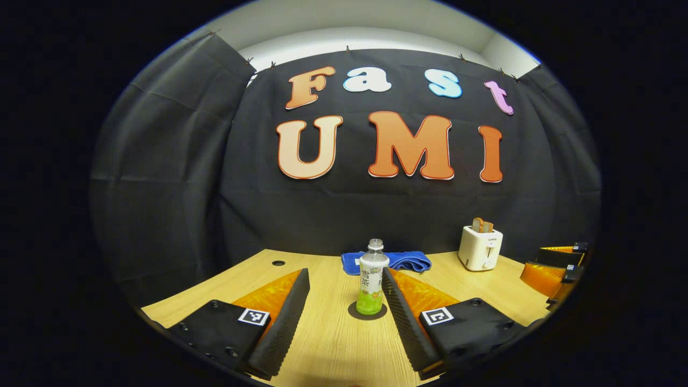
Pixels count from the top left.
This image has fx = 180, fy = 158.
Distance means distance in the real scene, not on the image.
pixel [234, 230] to pixel [470, 159] straight line - 1072 millimeters
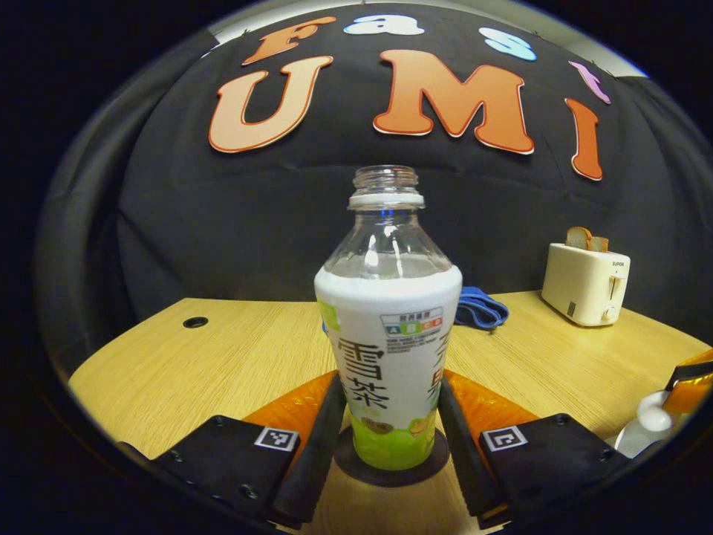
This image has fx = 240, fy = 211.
pixel [197, 270] to pixel [352, 138] straight line - 492 millimeters
